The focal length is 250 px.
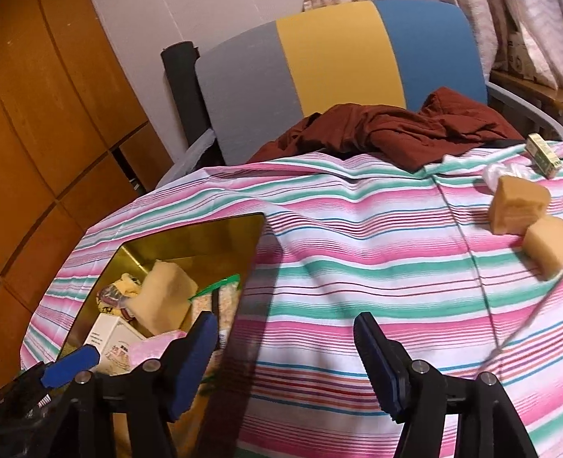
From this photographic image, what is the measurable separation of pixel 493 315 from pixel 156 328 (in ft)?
1.01

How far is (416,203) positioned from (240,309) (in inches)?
8.79

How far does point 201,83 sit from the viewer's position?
877 millimetres

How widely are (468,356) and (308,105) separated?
882 mm

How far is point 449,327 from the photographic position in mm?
150

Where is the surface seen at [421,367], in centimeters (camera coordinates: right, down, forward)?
(4.8, 4.6, 6.7)

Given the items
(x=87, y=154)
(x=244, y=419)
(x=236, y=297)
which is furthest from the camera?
(x=87, y=154)

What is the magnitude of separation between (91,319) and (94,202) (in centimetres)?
81.4

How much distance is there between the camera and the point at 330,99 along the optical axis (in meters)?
0.80

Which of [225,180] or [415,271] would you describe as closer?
[415,271]

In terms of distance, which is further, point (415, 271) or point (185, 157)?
point (185, 157)

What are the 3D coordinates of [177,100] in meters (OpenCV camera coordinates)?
(-0.481, -0.609, 1.000)

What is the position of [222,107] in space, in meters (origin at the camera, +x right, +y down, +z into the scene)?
(-0.232, -0.486, 0.903)

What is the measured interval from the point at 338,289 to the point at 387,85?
818mm

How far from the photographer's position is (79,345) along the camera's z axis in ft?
0.79

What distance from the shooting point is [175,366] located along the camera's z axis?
7.2cm

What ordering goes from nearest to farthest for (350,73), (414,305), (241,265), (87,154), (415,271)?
(414,305) → (415,271) → (241,265) → (350,73) → (87,154)

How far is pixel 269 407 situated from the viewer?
0.15m

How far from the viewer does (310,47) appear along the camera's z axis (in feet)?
2.34

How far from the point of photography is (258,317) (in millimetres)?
199

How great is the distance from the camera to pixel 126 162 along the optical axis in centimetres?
104.3

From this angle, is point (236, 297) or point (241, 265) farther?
point (241, 265)

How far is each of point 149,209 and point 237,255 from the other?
13.69 inches
